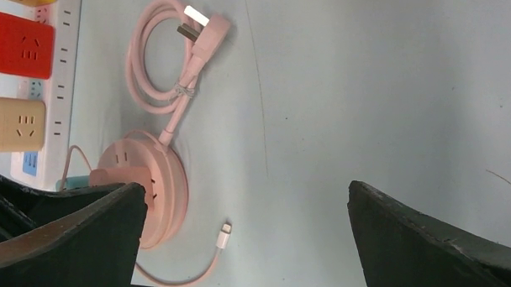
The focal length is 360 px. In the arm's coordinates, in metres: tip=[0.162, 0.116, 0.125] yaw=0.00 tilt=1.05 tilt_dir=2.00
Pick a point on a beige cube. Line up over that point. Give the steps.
Beige cube: pixel (2, 118)
Where the gripper would land: (348, 177)
Offset right in the image ≈ -0.328 m
Offset up in the image ≈ 0.054 m
Image right, in the arm's axes = (cos(yaw), sin(yaw)) = (cos(0.00), sin(0.00)) = (1.000, 0.000)
Image up, in the arm's axes = (-sin(yaw), cos(yaw)) = (0.000, 1.000)
Move = offset right × image right + offset up × image up = -0.328 × (1.000, 0.000) + 0.054 × (0.000, 1.000) = (-0.328, 0.054) m
New position = tip + move = (0.162, 0.116) + (-0.328, 0.054) = (-0.166, 0.170) m
Length of the move = √((-0.328)² + 0.054²) = 0.332 m
Lined up before the move (within 0.02 m)? 0.332 ≥ 0.02, so no
